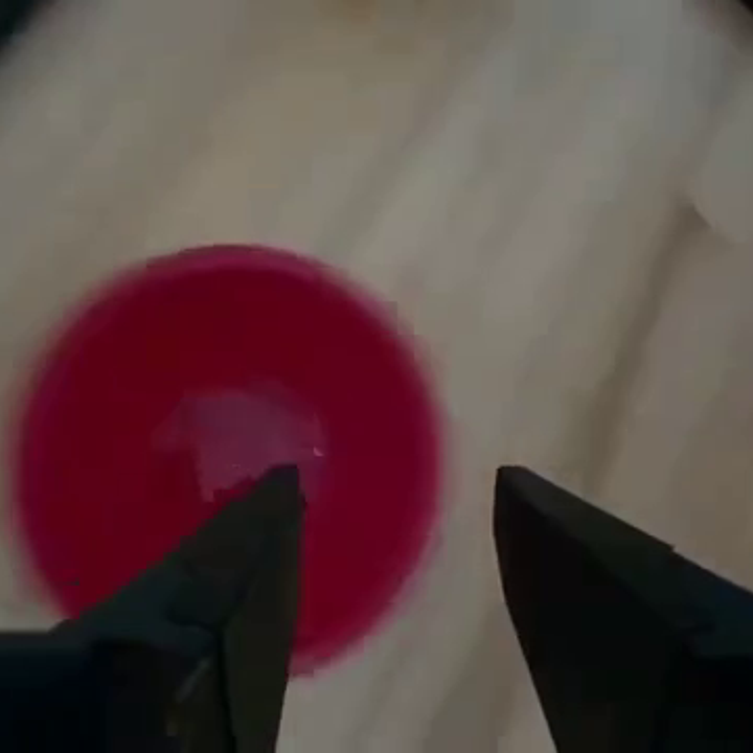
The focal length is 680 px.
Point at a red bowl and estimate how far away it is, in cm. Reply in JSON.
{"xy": [229, 369], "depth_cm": 21.5}
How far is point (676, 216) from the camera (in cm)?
30.2
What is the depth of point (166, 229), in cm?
23.6
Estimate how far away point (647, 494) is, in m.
0.275
